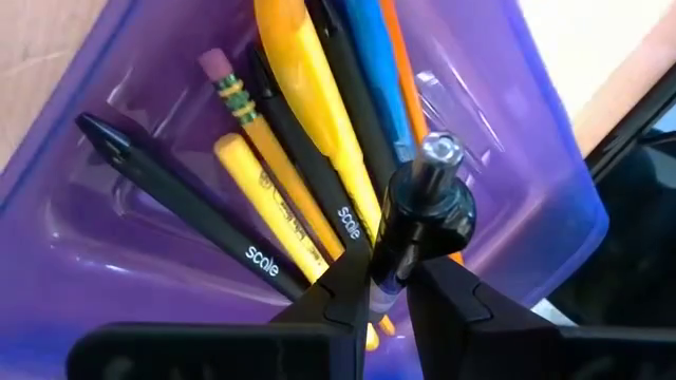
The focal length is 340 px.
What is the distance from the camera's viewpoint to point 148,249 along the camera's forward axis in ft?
0.40

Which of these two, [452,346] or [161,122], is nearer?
[452,346]

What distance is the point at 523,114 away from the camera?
0.16 metres

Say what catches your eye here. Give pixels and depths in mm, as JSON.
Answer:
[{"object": "black pen", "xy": [424, 211], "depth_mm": 69}]

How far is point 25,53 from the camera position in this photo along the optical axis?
79 mm

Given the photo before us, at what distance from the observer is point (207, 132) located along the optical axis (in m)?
0.11

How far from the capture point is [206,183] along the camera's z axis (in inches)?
4.58

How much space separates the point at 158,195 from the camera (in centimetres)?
10.4

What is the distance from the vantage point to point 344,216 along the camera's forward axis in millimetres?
125

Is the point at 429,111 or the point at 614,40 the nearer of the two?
the point at 429,111

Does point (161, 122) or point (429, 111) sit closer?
point (161, 122)

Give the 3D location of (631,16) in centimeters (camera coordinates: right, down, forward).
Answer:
(13.5, -8.2, 15.7)

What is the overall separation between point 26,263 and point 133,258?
2.9 cm

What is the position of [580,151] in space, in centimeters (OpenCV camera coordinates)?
(14.3, -2.5, 20.2)

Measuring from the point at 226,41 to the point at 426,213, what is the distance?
0.241 feet

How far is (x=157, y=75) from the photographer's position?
0.308ft

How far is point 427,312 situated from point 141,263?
0.10m

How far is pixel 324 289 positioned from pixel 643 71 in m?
0.22
